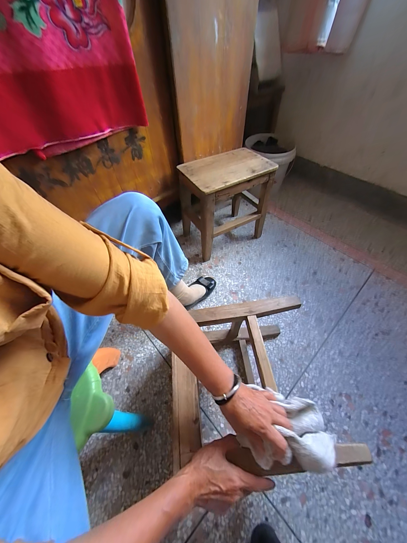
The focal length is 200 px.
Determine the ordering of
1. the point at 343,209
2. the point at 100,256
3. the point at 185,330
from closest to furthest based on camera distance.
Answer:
1. the point at 100,256
2. the point at 185,330
3. the point at 343,209

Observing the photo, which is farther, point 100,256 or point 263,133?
point 263,133

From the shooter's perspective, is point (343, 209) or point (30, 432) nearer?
point (30, 432)

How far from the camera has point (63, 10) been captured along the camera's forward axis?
37.1cm

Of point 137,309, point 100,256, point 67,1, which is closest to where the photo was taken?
point 100,256

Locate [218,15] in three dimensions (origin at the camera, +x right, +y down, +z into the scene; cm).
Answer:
(4.7, -76.0, 56.6)

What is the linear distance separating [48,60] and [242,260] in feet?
2.595

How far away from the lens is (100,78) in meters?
0.466

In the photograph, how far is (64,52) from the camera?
0.396 meters

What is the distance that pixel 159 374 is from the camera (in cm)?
61.5

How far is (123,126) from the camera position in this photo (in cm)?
55.2

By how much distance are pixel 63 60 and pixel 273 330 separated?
0.870 metres

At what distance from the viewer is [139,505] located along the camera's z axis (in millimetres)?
264

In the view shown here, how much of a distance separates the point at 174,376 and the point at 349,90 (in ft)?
4.769

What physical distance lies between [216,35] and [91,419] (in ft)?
3.528

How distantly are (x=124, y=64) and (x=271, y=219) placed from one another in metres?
0.844

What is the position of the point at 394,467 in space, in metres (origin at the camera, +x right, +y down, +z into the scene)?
(0.466, 0.476, 0.487)

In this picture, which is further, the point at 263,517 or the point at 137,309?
the point at 263,517

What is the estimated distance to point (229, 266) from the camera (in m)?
0.867

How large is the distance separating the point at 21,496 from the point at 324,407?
65.3 centimetres

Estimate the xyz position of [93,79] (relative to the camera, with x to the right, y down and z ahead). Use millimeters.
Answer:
(-258, -452, 454)

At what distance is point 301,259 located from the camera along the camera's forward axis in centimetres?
89.3

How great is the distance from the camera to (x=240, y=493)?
1.006 ft
